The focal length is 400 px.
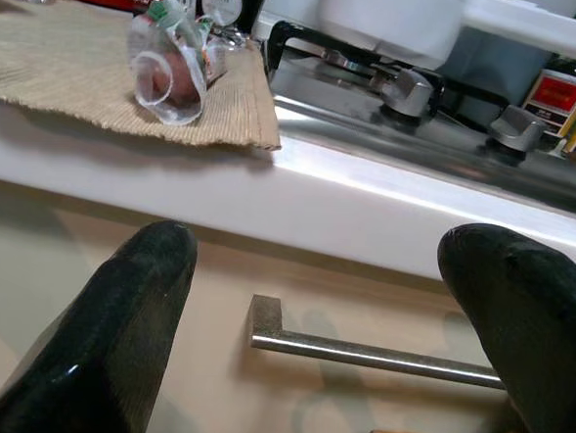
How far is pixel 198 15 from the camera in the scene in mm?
547

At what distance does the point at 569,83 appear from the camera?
509 millimetres

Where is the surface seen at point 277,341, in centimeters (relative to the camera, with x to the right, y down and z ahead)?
(-0.6, 6.4, 20.6)

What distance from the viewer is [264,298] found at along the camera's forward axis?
217mm

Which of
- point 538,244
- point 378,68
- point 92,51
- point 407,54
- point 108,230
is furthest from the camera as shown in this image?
point 407,54

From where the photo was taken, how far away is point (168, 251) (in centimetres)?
8.4

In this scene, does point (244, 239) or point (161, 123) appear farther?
point (244, 239)

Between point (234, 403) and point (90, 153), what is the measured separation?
18.6cm

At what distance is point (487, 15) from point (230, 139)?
1.458 ft

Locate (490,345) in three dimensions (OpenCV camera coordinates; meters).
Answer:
(0.044, 0.028, 0.088)

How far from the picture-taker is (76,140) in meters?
0.154

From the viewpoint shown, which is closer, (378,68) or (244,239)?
(244,239)

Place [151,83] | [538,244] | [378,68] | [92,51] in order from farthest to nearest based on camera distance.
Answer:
[378,68] > [92,51] > [151,83] > [538,244]

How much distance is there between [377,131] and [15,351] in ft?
0.806

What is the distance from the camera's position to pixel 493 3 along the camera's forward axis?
17.83 inches

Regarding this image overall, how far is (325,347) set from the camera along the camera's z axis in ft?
0.703

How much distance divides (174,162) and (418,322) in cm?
16.0

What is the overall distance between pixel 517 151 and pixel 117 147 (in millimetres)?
240

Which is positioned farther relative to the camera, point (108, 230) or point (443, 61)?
point (443, 61)

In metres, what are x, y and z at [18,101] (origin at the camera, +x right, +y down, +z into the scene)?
(-0.094, -0.040, 0.138)

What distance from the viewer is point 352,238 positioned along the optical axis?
0.187 m

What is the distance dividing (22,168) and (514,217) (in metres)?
0.230

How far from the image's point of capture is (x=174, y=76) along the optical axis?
0.157 meters
